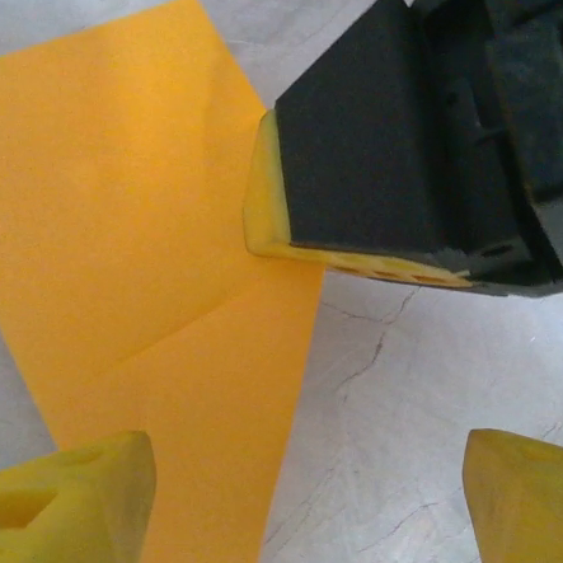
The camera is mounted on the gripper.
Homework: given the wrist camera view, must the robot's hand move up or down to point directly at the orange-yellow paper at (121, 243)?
I'd say up.
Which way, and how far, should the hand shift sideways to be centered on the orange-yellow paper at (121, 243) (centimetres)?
Something like 5.8cm to the left.
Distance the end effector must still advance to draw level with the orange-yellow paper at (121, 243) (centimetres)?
The orange-yellow paper at (121, 243): 7.6cm.
